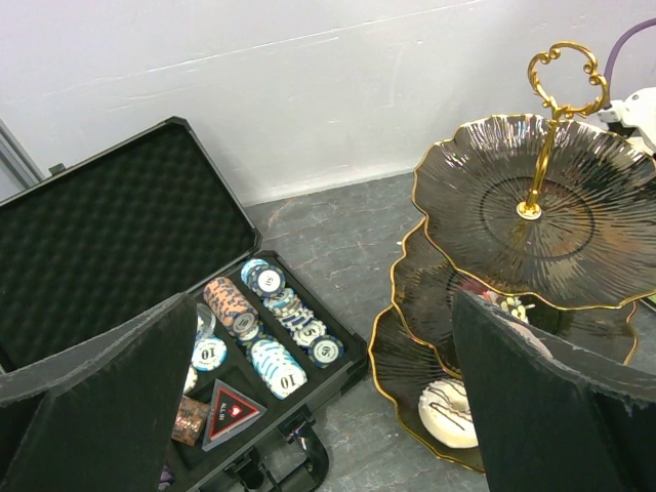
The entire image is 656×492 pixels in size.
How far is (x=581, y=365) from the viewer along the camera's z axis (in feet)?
0.276

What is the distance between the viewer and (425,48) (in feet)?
2.041

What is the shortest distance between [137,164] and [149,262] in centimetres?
12.8

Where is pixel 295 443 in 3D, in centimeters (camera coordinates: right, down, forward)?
(-3.2, 19.3, 43.1)

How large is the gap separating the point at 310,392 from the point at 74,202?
1.224ft

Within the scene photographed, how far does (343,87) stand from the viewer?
647 millimetres

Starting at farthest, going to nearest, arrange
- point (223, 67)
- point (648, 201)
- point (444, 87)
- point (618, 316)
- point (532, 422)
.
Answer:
1. point (444, 87)
2. point (223, 67)
3. point (618, 316)
4. point (648, 201)
5. point (532, 422)

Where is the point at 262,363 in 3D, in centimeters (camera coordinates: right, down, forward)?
(-7.0, 12.6, 47.6)

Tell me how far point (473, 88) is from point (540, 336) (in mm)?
651

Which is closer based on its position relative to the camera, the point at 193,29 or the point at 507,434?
the point at 507,434

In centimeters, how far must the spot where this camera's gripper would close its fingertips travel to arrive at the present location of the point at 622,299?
18.8

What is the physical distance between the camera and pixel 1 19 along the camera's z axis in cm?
53.2

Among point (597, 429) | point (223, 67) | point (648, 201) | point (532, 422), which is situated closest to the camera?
point (597, 429)

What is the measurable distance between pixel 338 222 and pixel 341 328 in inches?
8.82

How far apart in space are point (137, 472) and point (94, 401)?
0.096ft

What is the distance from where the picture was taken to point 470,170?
0.323 meters

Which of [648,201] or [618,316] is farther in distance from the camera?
[618,316]

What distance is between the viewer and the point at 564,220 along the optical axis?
11.82 inches

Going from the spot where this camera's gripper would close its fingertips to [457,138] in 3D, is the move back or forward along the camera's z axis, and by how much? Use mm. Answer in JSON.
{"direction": "forward", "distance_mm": 182}

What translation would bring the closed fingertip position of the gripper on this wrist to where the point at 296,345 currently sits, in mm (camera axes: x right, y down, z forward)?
(-32, 90, 333)

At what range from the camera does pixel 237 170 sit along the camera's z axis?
72.1cm

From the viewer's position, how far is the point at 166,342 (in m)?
0.120

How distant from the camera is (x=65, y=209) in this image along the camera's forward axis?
0.543m

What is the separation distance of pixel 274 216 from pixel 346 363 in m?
0.319

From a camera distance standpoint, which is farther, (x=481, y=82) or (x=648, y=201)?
(x=481, y=82)

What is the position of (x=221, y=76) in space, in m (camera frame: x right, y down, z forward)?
(-0.148, -0.236, 0.614)

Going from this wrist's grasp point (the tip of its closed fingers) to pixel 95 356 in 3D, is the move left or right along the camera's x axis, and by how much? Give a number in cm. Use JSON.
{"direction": "left", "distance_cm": 4.6}
